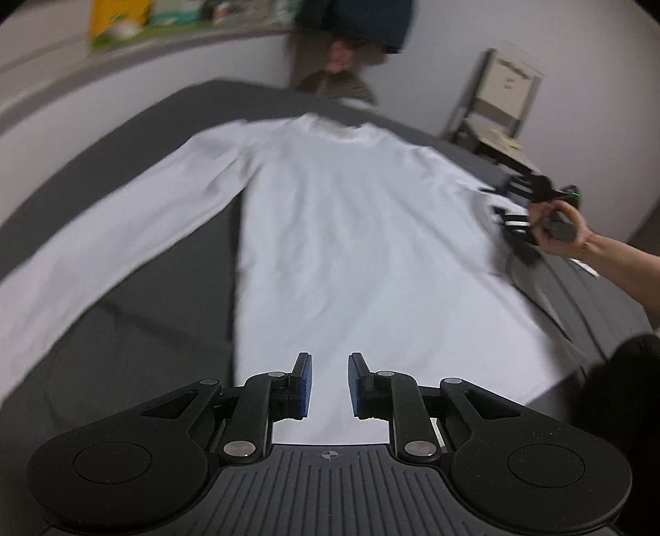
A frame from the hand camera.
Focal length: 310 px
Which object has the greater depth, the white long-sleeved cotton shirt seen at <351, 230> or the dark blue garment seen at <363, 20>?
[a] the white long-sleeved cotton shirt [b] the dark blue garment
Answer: [b]
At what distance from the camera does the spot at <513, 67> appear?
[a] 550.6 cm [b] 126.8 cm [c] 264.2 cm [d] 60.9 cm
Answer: [b]
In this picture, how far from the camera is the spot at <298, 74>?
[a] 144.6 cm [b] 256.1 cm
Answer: [a]
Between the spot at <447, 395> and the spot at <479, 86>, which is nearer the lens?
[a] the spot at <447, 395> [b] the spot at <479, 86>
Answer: [a]
